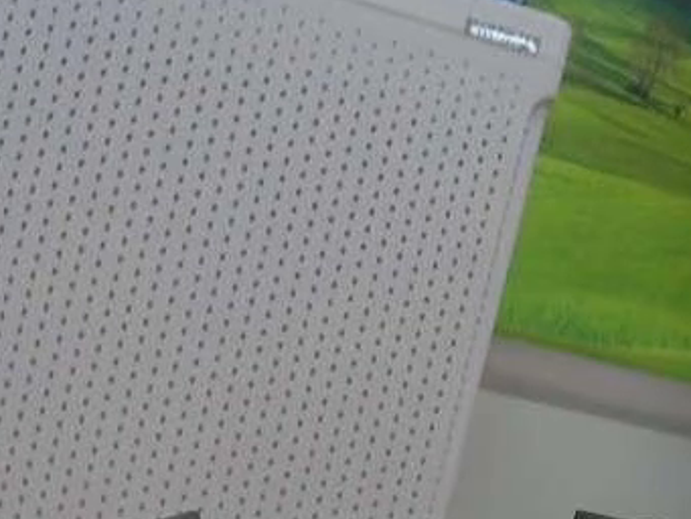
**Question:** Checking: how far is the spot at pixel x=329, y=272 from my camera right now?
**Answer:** 0.711 m

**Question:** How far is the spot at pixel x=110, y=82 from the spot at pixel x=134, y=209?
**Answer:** 0.109 m

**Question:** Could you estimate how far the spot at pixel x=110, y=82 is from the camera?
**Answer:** 0.693 m

